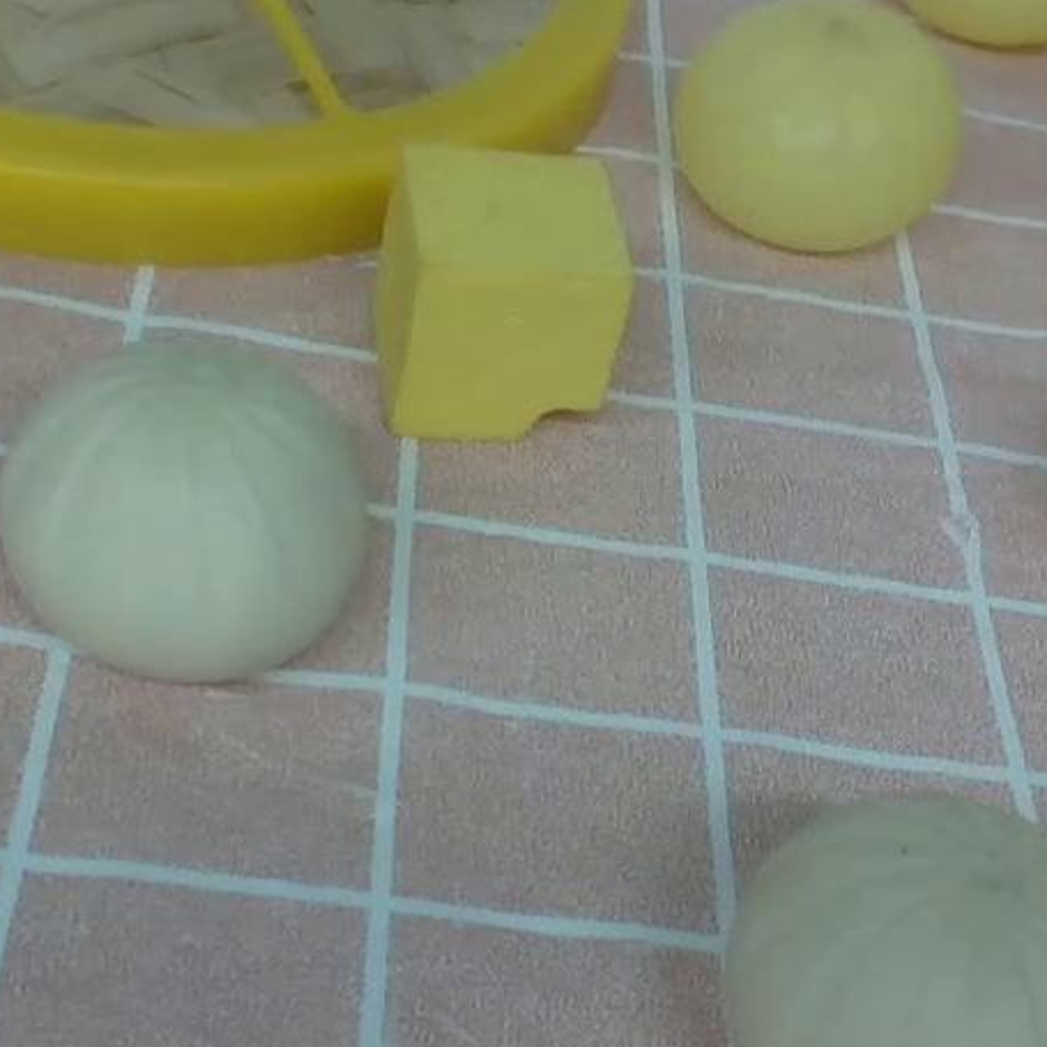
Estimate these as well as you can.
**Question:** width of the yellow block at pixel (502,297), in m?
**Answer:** 0.043 m.

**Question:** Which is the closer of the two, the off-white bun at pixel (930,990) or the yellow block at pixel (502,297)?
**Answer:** The off-white bun.

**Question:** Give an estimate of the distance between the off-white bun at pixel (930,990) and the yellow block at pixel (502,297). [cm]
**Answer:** 13.8 cm.

